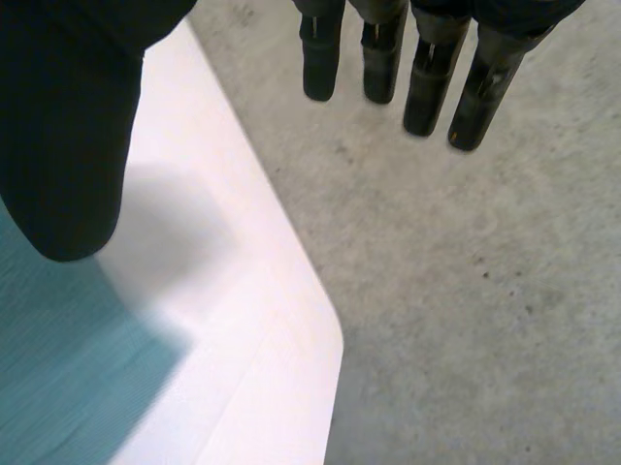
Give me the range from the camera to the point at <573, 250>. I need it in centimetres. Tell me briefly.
Somewhere near 47.5 cm.
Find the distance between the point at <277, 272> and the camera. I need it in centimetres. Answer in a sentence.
I'd estimate 43.2 cm.
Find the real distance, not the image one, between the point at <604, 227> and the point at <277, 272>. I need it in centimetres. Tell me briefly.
Just about 40.0 cm.
